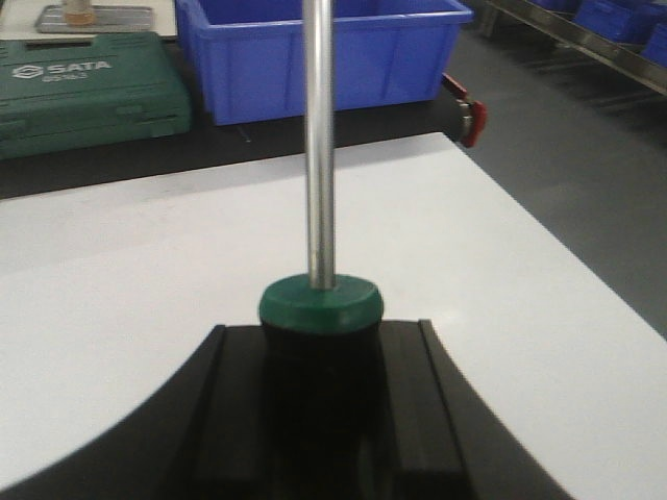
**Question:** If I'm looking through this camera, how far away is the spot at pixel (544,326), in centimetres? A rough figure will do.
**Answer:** 65 centimetres

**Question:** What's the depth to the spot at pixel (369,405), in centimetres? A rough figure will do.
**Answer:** 9 centimetres

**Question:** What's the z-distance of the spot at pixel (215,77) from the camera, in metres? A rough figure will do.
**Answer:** 0.81 metres

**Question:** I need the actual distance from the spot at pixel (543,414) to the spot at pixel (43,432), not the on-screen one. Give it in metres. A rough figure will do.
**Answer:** 0.51 metres

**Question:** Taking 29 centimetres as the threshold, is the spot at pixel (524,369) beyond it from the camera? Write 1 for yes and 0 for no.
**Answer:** 1

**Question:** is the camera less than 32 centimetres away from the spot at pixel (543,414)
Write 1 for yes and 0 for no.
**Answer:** 0

